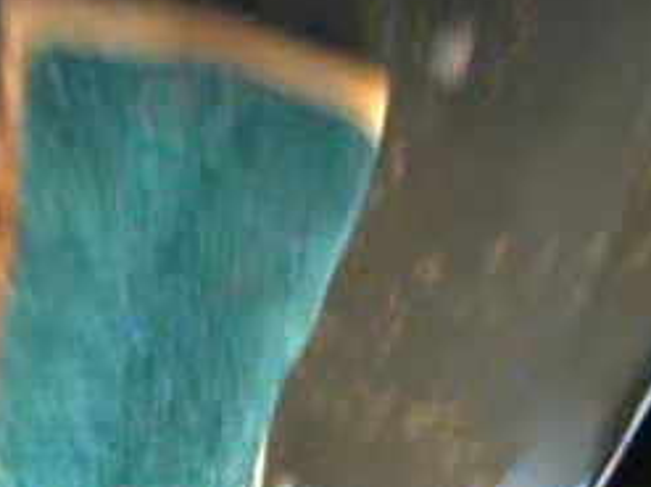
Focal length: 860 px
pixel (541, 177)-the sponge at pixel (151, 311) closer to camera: the sponge at pixel (151, 311)
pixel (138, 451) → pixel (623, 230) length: 94 millimeters
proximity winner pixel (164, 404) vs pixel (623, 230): pixel (164, 404)
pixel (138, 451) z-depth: 122 millimeters
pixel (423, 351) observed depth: 160 millimeters
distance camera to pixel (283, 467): 163 millimeters
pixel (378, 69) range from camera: 139 millimeters
